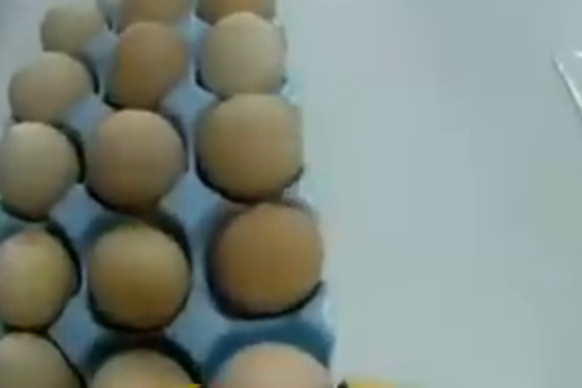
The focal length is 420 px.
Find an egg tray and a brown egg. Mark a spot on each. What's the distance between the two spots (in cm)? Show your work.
Egg tray: pixel (209, 335), depth ≈ 13.8 cm
Brown egg: pixel (137, 147), depth ≈ 14.7 cm
Gap across the image ≈ 7.1 cm
Depth gap = 14.7 - 13.8 = 0.9 cm
Straight-line distance = √(gap across the image² + depth gap²) = √(7.1² + 0.9²) = 7.2 cm
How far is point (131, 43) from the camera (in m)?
0.17
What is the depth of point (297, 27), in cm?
24.1
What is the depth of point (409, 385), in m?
0.16
